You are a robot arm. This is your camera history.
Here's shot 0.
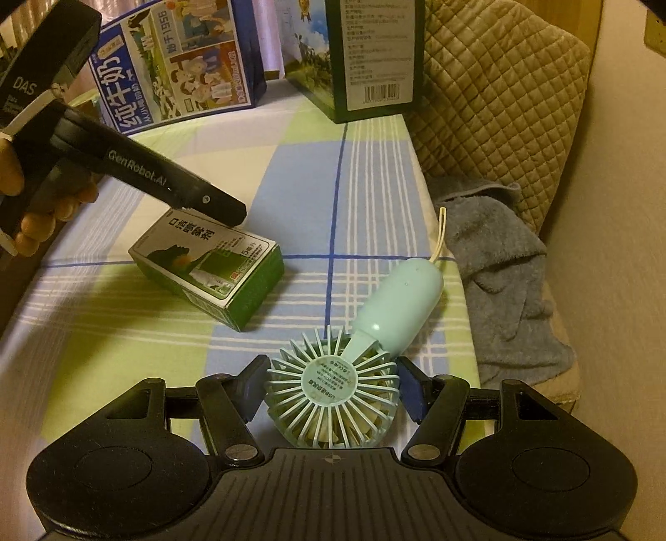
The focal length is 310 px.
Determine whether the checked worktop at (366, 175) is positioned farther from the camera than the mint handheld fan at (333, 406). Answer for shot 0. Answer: yes
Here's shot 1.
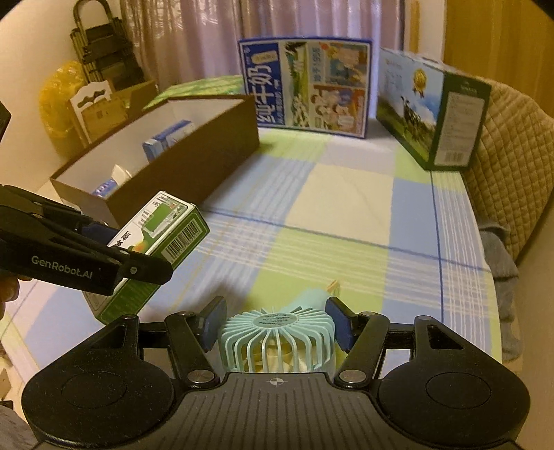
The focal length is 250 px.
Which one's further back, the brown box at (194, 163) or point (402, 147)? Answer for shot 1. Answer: point (402, 147)
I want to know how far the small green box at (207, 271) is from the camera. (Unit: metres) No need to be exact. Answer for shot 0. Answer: about 0.19 m
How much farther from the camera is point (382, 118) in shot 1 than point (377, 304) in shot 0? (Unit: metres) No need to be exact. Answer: 0.44 m
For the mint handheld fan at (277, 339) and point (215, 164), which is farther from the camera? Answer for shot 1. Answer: point (215, 164)
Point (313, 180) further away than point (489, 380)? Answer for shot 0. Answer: no
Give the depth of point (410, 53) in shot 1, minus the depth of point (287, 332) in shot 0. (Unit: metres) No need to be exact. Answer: 0.24 m
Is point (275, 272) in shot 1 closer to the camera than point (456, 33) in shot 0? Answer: yes
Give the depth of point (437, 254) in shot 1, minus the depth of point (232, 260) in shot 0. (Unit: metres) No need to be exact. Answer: 0.11 m
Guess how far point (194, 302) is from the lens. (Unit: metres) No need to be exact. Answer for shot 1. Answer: about 0.29 m
